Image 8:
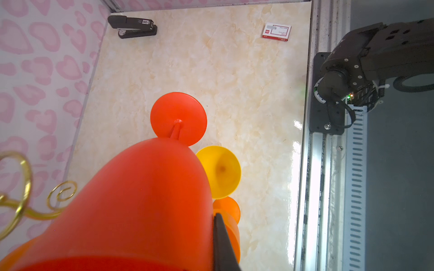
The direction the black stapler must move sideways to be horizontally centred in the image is right.
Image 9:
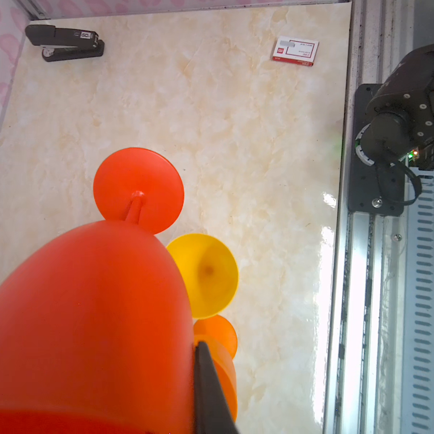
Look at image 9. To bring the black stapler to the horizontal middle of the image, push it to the right.
